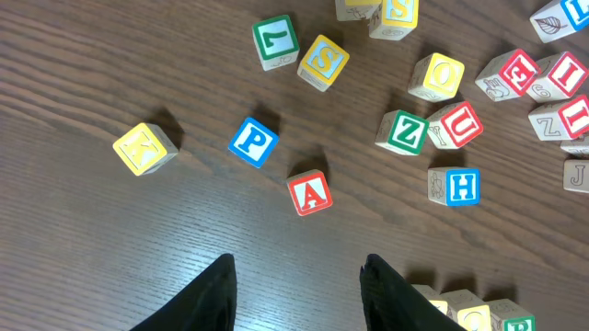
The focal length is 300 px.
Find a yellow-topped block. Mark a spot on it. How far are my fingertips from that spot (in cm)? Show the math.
Where the fingertips would meet: at (293, 271), depth ≈ 9.5 cm
Yellow-topped block: at (144, 147), depth ≈ 22.6 cm
Forward = object depth - fingertip depth = 22.6 - 9.5 = 13.1 cm
Right of the fingertips ≈ -11.5 cm
Down from the fingertips ≈ -4.8 cm
Straight-line distance = √(forward² + right² + down²) = √(13.1² + (-11.5)² + (-4.8)²) = 18.1 cm
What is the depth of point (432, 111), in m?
0.28
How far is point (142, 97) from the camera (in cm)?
25.3
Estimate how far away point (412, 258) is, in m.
0.28
